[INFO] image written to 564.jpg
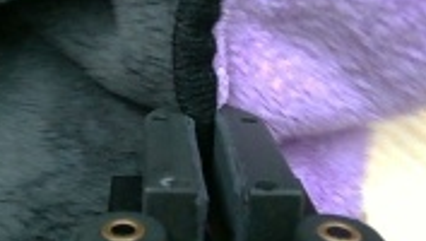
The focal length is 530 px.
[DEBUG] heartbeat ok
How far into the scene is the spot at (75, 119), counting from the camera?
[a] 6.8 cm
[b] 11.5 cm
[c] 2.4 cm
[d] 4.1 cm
[b] 11.5 cm
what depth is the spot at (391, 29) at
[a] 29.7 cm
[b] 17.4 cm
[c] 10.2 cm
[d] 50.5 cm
[c] 10.2 cm
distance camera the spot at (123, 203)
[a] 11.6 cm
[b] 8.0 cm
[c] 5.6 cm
[b] 8.0 cm
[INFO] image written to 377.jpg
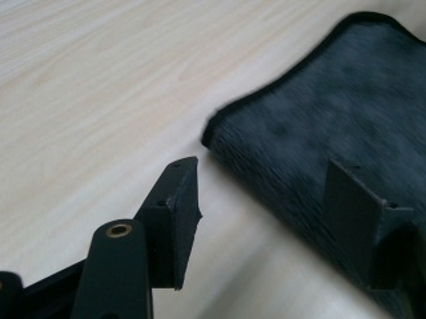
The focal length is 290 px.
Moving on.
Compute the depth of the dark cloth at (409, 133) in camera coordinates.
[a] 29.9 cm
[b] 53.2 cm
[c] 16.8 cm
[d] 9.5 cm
[c] 16.8 cm
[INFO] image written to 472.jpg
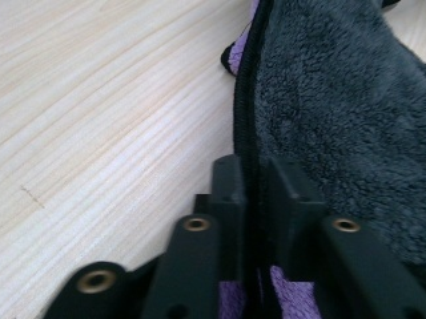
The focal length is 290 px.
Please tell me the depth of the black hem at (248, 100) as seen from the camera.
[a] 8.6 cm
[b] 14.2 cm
[b] 14.2 cm
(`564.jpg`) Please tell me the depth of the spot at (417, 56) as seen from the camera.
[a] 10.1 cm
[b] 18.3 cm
[a] 10.1 cm
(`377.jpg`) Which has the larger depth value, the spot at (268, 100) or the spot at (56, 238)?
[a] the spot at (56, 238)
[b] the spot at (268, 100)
[b] the spot at (268, 100)
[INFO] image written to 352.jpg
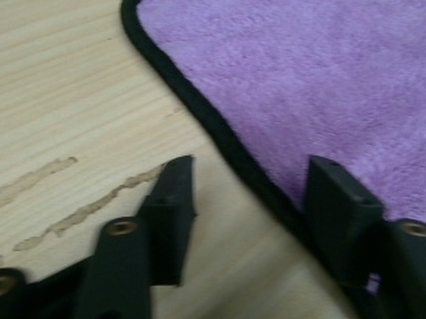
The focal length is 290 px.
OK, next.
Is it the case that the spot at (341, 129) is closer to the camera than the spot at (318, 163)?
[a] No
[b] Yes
[a] No
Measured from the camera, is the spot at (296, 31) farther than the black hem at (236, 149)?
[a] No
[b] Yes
[b] Yes
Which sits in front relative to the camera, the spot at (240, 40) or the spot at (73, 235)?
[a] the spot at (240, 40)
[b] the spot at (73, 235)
[b] the spot at (73, 235)
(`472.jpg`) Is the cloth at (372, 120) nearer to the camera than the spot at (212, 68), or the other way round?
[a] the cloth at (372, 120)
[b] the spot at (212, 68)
[a] the cloth at (372, 120)
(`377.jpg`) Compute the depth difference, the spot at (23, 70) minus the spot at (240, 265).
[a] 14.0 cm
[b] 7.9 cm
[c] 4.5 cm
[b] 7.9 cm
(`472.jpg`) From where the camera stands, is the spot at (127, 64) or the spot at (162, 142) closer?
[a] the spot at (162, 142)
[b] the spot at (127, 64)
[a] the spot at (162, 142)
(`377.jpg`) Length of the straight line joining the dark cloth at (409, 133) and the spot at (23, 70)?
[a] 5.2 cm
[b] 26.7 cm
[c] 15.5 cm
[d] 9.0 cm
[b] 26.7 cm
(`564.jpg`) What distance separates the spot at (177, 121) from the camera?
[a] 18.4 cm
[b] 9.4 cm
[b] 9.4 cm
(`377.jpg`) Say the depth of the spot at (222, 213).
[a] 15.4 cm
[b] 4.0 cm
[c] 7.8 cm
[a] 15.4 cm
